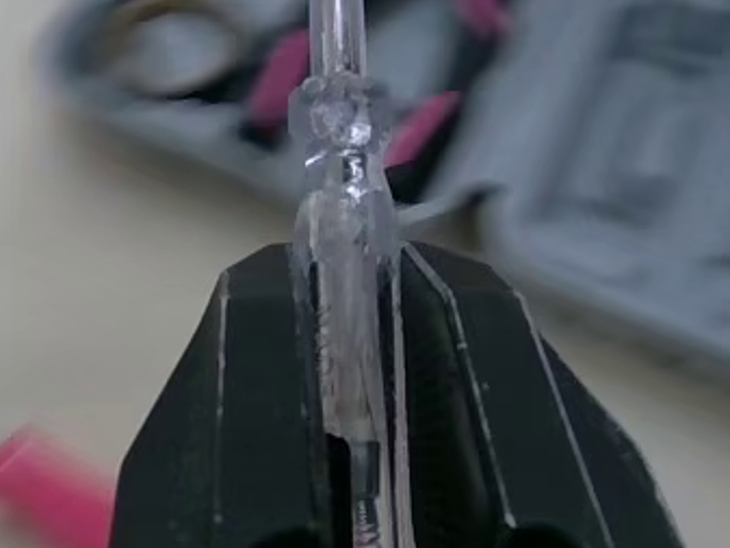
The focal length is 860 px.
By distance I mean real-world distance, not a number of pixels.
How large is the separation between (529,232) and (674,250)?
0.113ft

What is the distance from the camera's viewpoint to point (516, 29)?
241mm

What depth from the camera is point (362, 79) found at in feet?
0.353

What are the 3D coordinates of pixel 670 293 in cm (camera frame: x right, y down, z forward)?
(7.0, 0.5, 20.1)

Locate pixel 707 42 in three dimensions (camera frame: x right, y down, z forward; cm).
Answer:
(9.4, -6.3, 24.4)

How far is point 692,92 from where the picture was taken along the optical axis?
23.5 cm

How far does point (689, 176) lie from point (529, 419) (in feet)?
0.571

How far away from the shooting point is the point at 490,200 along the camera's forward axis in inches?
8.38

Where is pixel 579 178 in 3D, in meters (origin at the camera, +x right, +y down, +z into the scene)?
(0.053, -0.024, 0.219)

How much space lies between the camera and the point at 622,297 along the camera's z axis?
201 mm

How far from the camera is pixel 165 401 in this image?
0.069 m

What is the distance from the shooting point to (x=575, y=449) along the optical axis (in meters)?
0.063

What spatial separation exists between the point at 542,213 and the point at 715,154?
50 millimetres

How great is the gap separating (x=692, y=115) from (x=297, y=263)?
0.566ft

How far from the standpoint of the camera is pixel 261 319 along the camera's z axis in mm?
76

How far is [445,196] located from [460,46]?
0.049m

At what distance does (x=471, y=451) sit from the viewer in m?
0.063

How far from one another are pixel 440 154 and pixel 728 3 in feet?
0.336
